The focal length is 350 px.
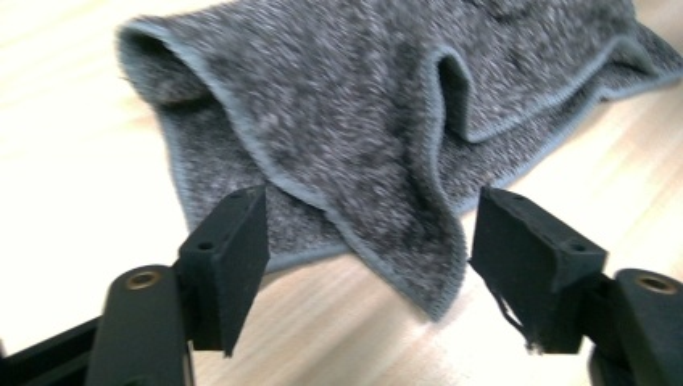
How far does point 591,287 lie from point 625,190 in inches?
4.90

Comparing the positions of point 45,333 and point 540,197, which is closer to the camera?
point 45,333

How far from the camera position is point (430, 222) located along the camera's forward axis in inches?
5.05

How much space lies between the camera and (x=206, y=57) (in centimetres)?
11.9

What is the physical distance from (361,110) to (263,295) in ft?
0.278

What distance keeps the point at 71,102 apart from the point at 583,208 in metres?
0.225

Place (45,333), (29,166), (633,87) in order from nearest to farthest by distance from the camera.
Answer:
(45,333) < (29,166) < (633,87)

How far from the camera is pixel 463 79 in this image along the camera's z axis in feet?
0.506

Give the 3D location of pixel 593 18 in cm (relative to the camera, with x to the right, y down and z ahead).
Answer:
(13.2, -9.2, 18.1)

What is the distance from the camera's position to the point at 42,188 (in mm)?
132

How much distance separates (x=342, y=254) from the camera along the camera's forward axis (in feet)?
0.433

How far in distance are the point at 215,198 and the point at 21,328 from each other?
0.239ft

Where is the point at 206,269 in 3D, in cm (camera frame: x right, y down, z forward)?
(-2.7, 1.5, 6.9)

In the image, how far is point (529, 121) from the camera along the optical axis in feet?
0.540

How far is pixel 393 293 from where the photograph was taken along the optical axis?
0.419 ft

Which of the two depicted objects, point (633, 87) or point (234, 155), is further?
point (633, 87)

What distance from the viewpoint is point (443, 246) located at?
127 mm

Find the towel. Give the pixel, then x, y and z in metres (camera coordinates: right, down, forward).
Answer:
(363, 121), at (0.009, -0.030, 0.148)
